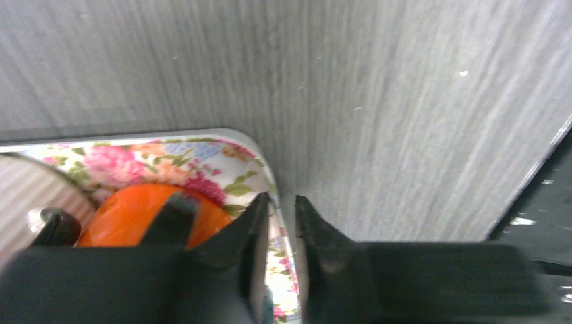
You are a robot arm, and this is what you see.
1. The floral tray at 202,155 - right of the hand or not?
no
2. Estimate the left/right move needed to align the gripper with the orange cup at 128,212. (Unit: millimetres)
75 millimetres to the left
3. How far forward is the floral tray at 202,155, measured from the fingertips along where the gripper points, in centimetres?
1.4 centimetres
